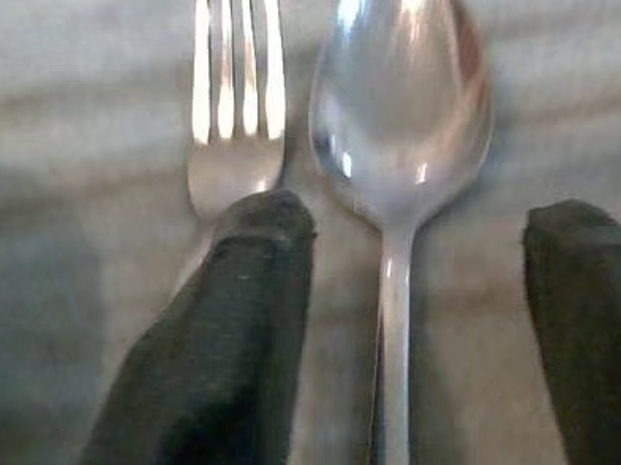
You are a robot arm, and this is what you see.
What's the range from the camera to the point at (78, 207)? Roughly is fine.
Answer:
14 centimetres.
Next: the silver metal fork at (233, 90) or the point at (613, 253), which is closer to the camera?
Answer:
The point at (613, 253).
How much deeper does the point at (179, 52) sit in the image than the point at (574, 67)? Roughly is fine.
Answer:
4 centimetres.
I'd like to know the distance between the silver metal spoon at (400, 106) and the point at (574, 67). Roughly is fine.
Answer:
4 centimetres.
